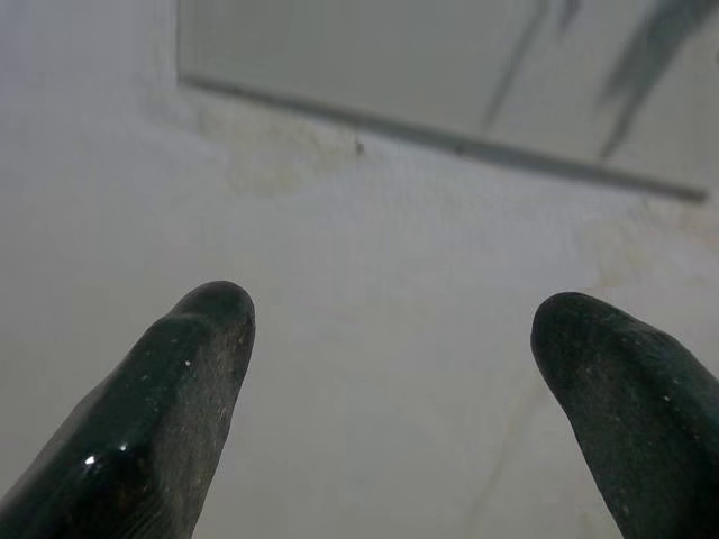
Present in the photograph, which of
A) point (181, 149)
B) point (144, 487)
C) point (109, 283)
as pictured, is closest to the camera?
point (144, 487)

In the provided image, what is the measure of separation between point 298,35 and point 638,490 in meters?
0.222

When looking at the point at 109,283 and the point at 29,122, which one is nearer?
the point at 29,122

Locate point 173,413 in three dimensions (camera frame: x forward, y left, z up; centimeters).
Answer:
(6.1, 2.6, -2.0)

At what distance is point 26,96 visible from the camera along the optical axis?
23.2 cm

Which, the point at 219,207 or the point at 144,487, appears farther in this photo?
the point at 219,207

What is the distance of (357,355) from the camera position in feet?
1.091

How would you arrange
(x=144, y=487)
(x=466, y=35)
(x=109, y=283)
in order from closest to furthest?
(x=144, y=487), (x=466, y=35), (x=109, y=283)

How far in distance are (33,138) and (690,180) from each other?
0.367m

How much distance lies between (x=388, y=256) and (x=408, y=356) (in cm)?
8.7

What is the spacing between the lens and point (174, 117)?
0.240 metres

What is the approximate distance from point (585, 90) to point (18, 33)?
27.9 centimetres

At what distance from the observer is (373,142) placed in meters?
0.250

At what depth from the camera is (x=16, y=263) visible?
11.15 inches

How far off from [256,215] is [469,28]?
0.150 m

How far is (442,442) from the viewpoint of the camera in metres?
0.389

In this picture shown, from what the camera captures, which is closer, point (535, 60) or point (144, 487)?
point (144, 487)

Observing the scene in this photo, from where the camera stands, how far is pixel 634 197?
27.2cm

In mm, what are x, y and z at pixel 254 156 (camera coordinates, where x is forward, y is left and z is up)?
(252, 61, 59)

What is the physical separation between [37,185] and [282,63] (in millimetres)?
156

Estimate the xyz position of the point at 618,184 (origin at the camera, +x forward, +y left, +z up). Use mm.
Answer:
(268, -147, 46)

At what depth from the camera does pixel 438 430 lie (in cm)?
38.1

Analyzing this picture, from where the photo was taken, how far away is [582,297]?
0.314 ft
